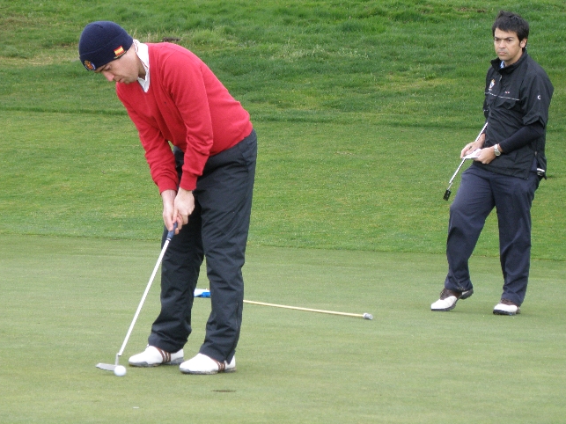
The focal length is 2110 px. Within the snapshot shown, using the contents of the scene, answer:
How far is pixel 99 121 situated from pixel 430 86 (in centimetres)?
968

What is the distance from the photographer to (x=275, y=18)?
190 ft

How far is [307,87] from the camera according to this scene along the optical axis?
44.3 meters

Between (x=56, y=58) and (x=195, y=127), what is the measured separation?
4295 centimetres

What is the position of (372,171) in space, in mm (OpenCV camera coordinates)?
(1246, -556, 29283)

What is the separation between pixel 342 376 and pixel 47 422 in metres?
1.99

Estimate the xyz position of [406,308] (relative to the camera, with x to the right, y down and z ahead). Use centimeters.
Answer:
(75, 59, 1285)

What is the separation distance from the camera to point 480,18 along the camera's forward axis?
5644 cm

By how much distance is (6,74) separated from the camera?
46962 millimetres

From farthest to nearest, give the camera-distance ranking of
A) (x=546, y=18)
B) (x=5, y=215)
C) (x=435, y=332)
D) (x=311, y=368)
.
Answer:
(x=546, y=18) → (x=5, y=215) → (x=435, y=332) → (x=311, y=368)

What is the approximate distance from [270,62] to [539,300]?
34.2 m

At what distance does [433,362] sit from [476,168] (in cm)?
441

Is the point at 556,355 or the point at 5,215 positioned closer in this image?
the point at 556,355

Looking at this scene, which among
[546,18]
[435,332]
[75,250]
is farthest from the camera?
[546,18]

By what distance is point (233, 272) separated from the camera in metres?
8.96

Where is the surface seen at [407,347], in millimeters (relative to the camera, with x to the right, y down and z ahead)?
(579, 635, 9844)

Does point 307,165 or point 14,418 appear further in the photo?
point 307,165

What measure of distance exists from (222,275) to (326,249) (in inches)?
449

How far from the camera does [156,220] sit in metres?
23.5

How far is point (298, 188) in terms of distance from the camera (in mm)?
27422

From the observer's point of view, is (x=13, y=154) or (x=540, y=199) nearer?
(x=540, y=199)

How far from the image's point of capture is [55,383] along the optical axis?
312 inches

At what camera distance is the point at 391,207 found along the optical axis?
25.5 metres
